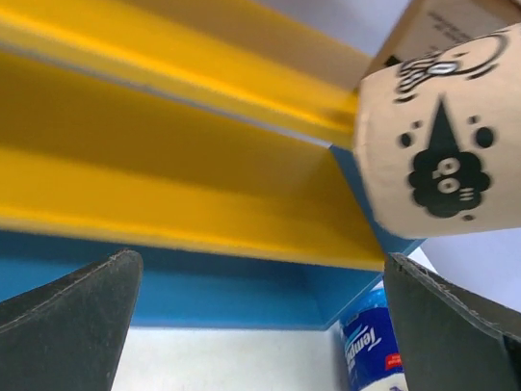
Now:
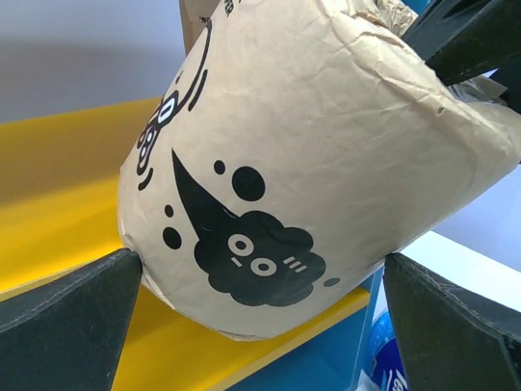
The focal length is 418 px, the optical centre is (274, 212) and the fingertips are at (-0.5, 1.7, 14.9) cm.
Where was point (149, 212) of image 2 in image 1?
[399, 118]
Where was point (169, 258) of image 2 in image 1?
[390, 150]
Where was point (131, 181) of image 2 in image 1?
[387, 92]
